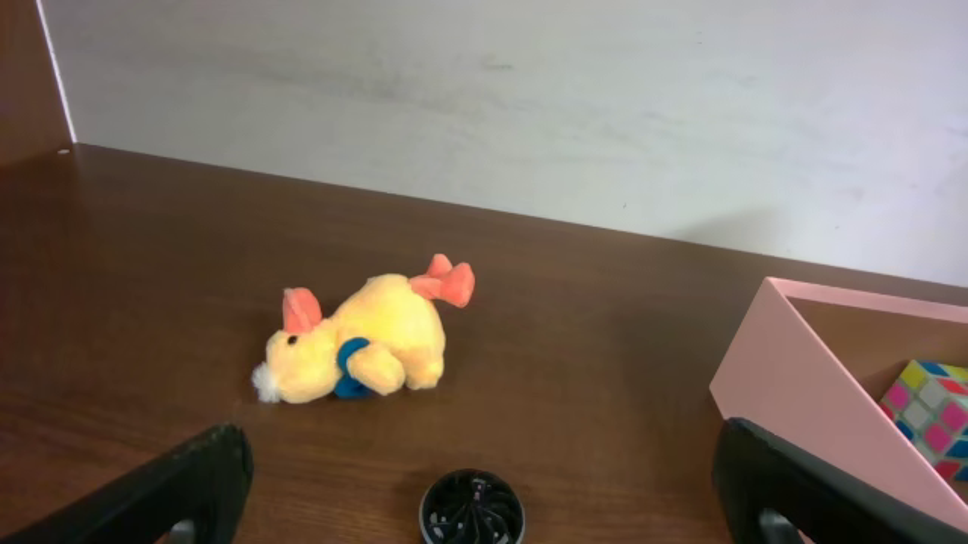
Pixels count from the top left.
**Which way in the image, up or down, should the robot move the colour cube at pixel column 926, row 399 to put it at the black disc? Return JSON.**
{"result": "down"}

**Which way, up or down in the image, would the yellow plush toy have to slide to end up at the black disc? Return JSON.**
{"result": "down"}

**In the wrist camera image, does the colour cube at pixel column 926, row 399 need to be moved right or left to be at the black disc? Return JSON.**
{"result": "left"}

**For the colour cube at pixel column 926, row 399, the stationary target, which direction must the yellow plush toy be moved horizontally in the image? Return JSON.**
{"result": "right"}

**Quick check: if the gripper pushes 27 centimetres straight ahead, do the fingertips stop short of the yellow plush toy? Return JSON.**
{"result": false}

